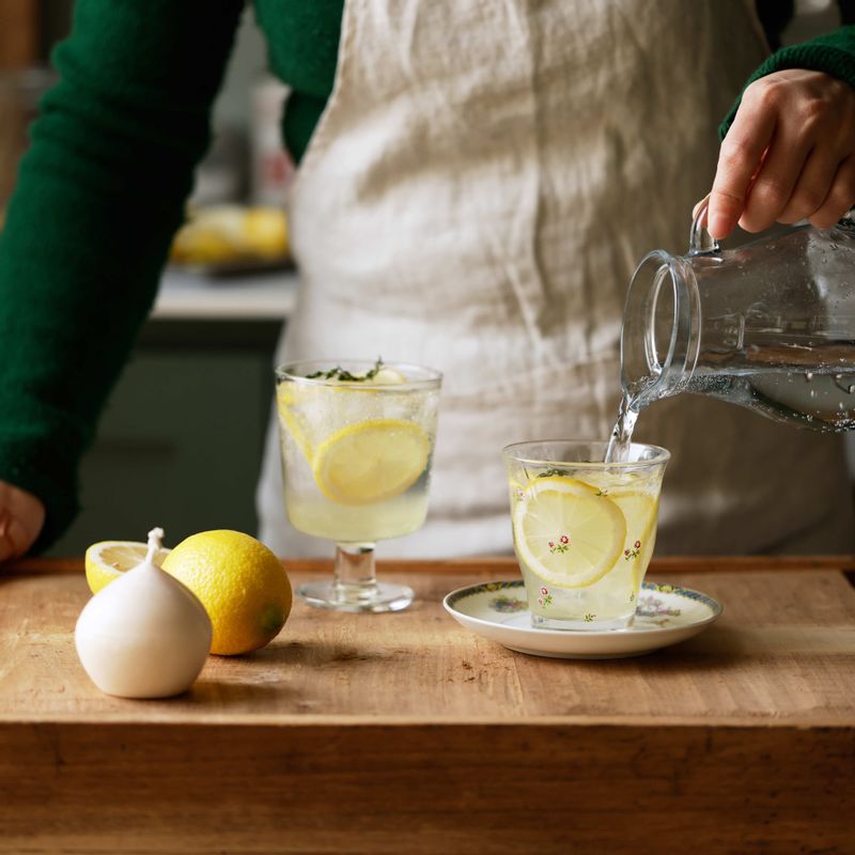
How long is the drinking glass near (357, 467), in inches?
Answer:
Probably 5.4 inches.
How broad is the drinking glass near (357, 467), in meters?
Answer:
Looks like 0.081 meters.
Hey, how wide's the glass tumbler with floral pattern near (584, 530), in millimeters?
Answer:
Something like 94 millimeters.
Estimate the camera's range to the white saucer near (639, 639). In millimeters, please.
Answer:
1001 millimeters or so.
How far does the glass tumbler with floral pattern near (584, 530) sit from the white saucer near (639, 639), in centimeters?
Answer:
About 6.2 centimeters.
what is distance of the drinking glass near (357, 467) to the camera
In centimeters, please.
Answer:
Its depth is about 110.2 centimeters.
